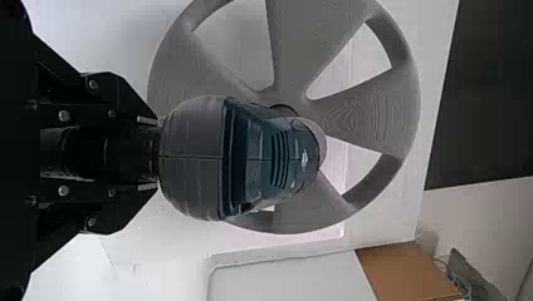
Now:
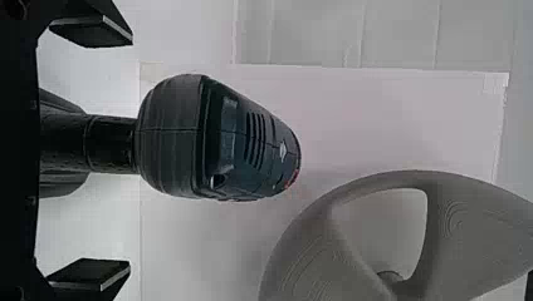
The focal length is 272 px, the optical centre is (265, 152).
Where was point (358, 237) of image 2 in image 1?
[241, 65]
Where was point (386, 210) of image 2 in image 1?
[261, 35]
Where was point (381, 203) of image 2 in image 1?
[255, 29]
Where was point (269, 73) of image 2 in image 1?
out of view
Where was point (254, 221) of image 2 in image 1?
[142, 66]
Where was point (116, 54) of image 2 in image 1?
out of view
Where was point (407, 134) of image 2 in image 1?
out of view
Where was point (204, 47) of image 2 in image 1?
out of view
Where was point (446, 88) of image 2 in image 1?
out of view
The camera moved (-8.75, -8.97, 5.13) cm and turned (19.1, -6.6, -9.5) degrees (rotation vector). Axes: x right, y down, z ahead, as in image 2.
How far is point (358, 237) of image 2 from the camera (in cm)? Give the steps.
Same point in image 1: (241, 65)
Lens distortion: small
With the camera's turn undone = (241, 65) rotated by (-19.1, 6.6, 9.5) degrees = (280, 158)
Parallax in y = 158 - 237 = -79 px
Pixels from centre = 158 - 152 = 6 px
Depth = (focal length × move down - pixels from centre × move ahead) / parallax = (272 × (-8.97) - 6 × 5.13) / (-79) = (-2439.84 - 30.78) / (-79) = -2470.62 / (-79) = 31.3 cm
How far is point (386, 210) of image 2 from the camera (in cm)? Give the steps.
Same point in image 1: (261, 35)
Lens distortion: small
With the camera's turn undone = (261, 35) rotated by (-19.1, 6.6, 9.5) degrees = (302, 135)
Parallax in x = 302 - 386 = -84 px
Pixels from centre = 302 - 265 = 37 px
Depth = (focal length × move right - pixels from centre × move ahead) / parallax = (272 × (-8.75) - 37 × 5.13) / (-84) = (-2380 - 189.81) / (-84) = -2569.81 / (-84) = 30.6 cm
